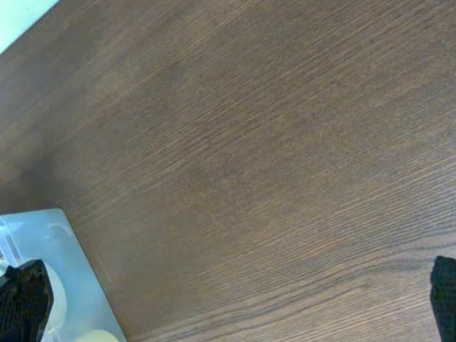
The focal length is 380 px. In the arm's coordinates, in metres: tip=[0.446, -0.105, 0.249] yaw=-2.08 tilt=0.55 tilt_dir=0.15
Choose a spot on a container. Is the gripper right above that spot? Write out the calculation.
Container: pixel (14, 238)
Going straight down, the gripper lands at: (334, 181)
Gap right in the picture ≈ -0.291 m
Gap up in the picture ≈ -0.062 m
Picture right, in the arm's axes = (cos(yaw), sin(yaw)) = (cos(-2.08), sin(-2.08)) = (-0.487, -0.873)
Picture up, in the arm's axes = (-sin(yaw), cos(yaw)) = (0.873, -0.487)
Move = gap right × picture right + gap up × picture up = -0.291 × (-0.487, -0.873) + (-0.062) × (0.873, -0.487) = (0.088, 0.284) m
Goal = tip + move = (0.446, -0.105) + (0.088, 0.284) = (0.534, 0.179) m
Distance to move = √(0.088² + 0.284²) = 0.297 m
Lined up (within 0.02 m)? 0.297 ≥ 0.02, so no
